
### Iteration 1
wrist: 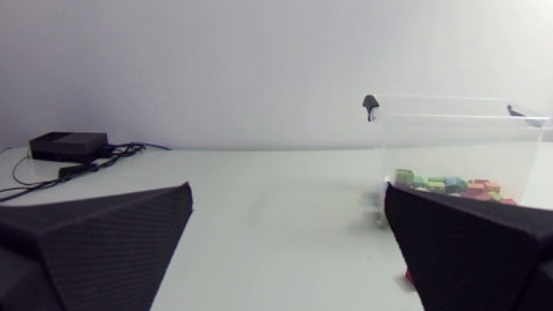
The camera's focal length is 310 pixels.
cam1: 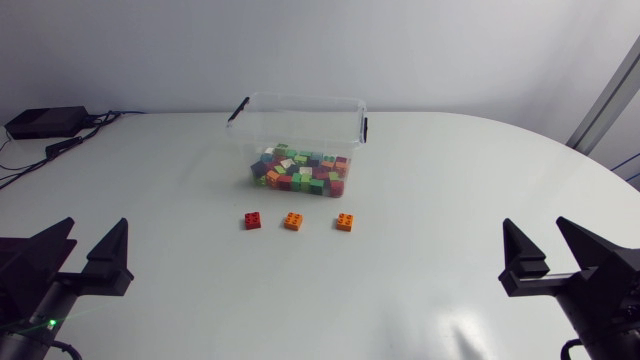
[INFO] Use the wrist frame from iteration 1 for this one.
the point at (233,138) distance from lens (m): 0.816
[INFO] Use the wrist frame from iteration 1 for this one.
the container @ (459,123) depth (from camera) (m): 0.332

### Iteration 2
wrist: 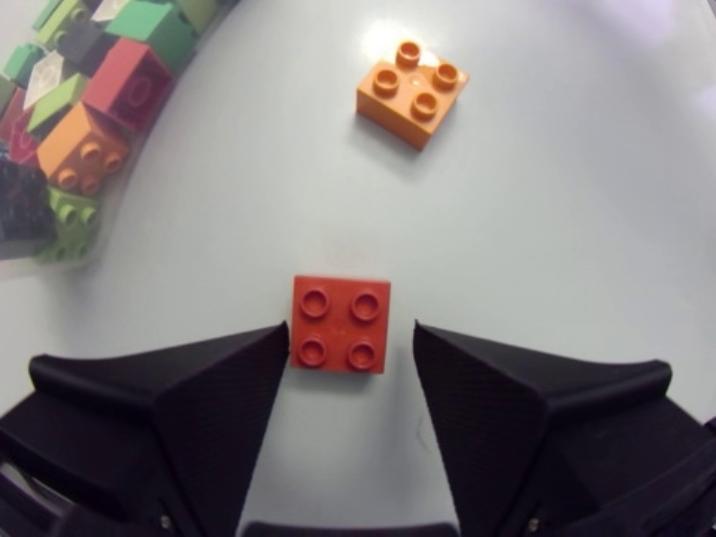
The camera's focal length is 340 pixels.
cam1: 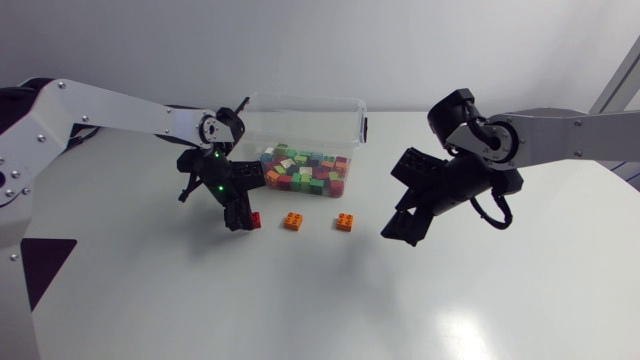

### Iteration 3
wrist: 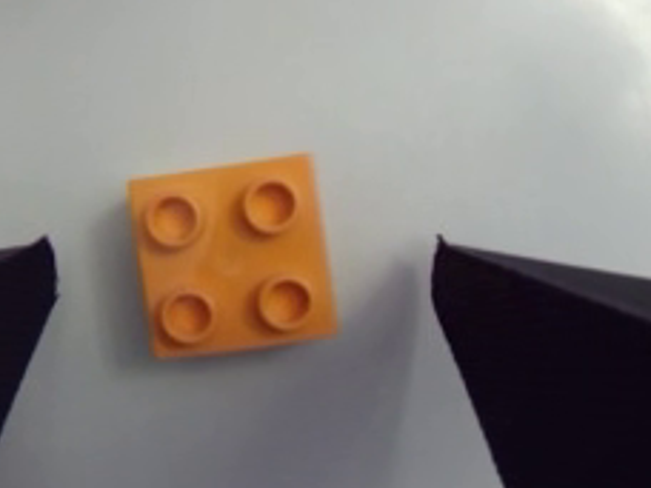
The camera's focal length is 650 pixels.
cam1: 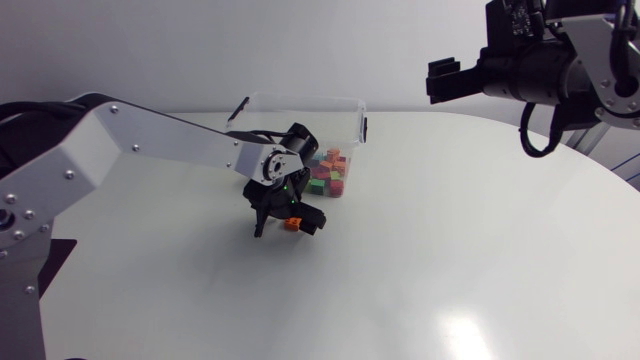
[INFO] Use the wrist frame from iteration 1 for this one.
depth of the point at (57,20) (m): 0.709
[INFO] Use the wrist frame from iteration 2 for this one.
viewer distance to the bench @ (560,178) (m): 0.128
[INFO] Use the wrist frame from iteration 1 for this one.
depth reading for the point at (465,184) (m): 0.372
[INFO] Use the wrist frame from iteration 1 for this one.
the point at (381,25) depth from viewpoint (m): 0.700
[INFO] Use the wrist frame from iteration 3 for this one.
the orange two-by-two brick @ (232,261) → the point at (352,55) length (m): 0.048
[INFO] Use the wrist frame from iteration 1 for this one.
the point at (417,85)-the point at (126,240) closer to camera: point at (126,240)
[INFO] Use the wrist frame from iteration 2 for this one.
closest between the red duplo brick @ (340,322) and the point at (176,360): point at (176,360)
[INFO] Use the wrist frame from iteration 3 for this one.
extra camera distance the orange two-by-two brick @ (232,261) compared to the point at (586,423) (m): 0.032
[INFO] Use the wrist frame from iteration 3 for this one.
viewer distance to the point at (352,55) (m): 0.124
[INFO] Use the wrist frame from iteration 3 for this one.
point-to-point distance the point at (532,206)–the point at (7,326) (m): 0.100
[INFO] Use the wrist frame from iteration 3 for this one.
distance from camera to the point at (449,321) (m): 0.115
